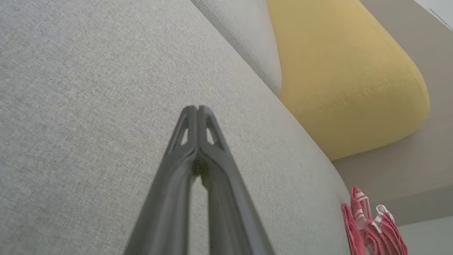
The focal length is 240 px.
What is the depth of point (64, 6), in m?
0.196
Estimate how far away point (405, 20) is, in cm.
105.2
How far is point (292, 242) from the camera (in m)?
0.295
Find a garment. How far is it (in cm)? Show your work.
Location: (367, 228)
Edge pixels: (347, 231), (393, 221)
Size in pixels = sqrt((393 - 347)^2 + (231 - 221)^2) = 47 px
Physical size ≈ 8.4 cm
Depth = focal length * physical size / size in pixels = 240 * 8.4 / 47 = 42.9 cm
